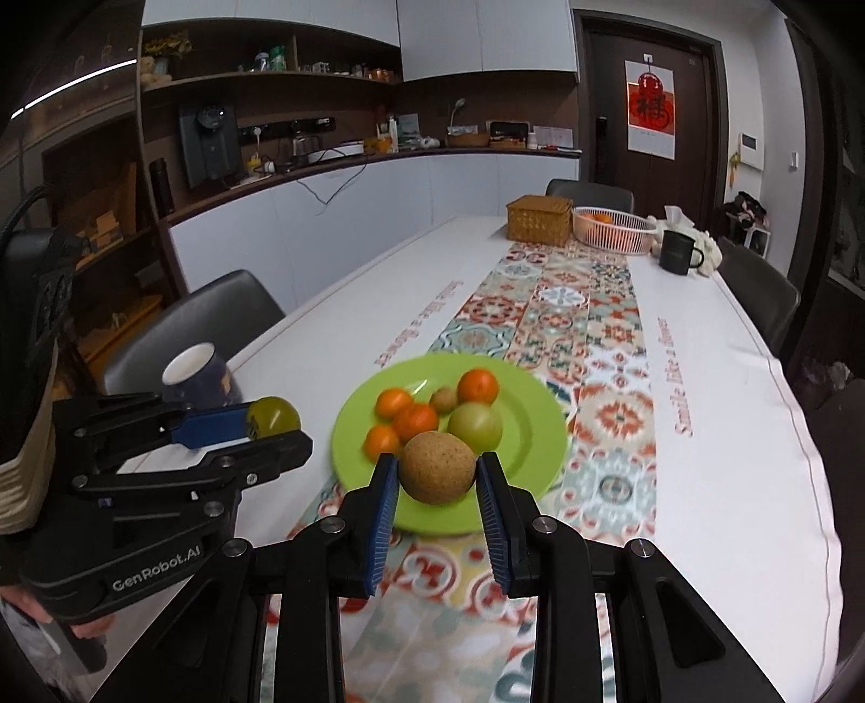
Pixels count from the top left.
**Question:** Would the small brown round fruit at (437, 467) make it through a 0.059 m-wide passage? True or false?
**Answer:** true

**Question:** Depth-wise, the small brown round fruit at (437, 467) or the green plate: which comes first?
**Answer:** the small brown round fruit

**Question:** depth from camera for the dark blue mug at (196, 377)
No need to be exact.
**Answer:** 0.29 m

